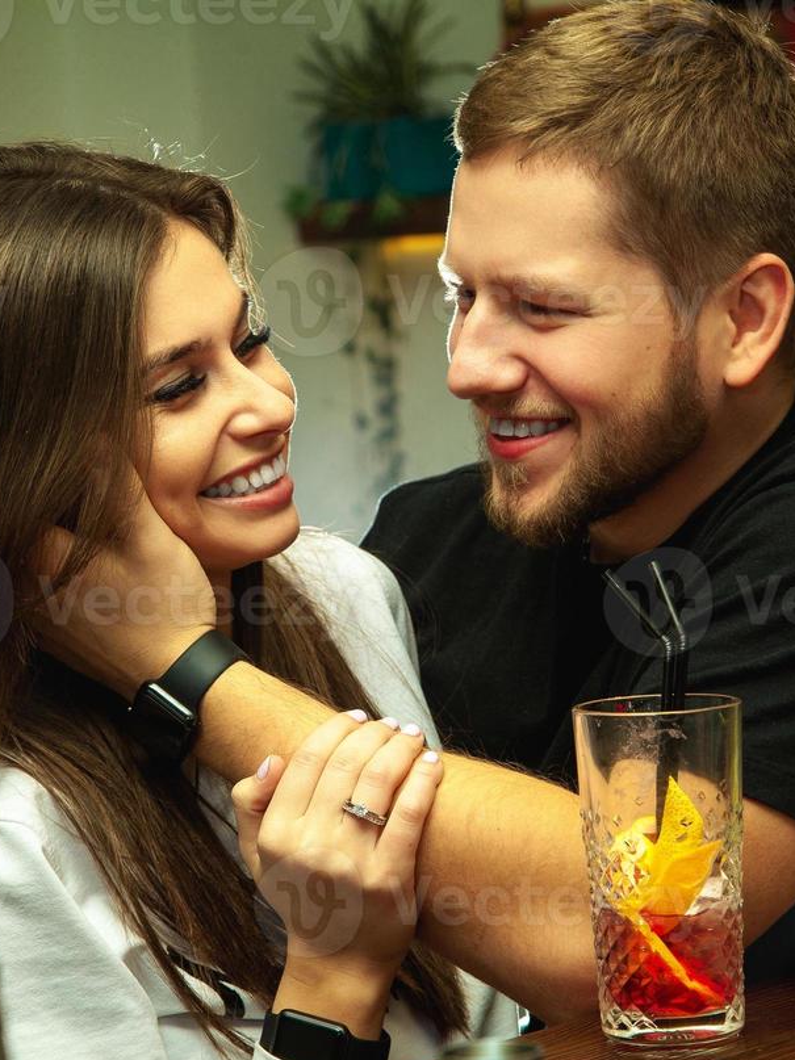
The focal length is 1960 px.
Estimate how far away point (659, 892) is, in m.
1.12
